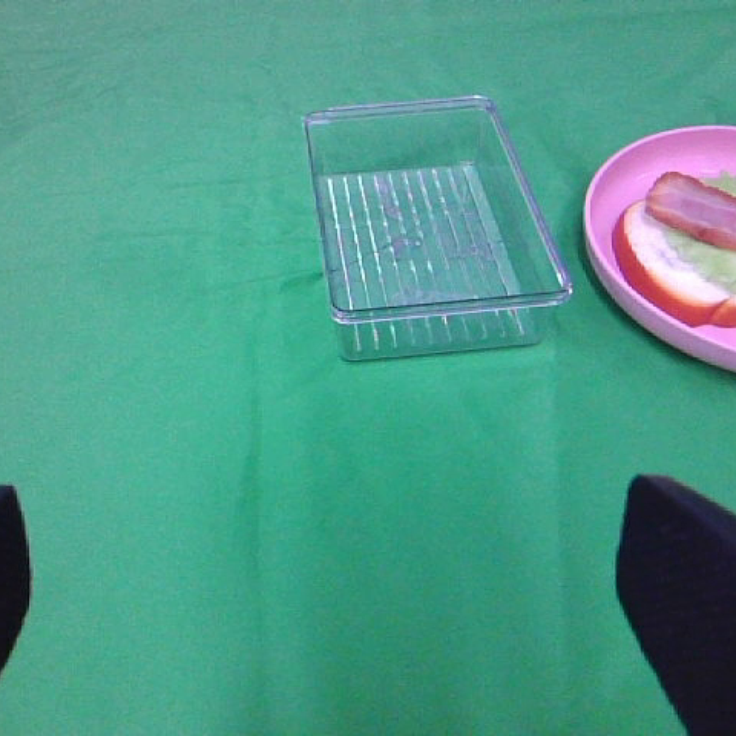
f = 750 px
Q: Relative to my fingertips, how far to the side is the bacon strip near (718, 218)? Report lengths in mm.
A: right 249 mm
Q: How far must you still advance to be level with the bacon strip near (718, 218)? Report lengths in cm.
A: 35.9 cm
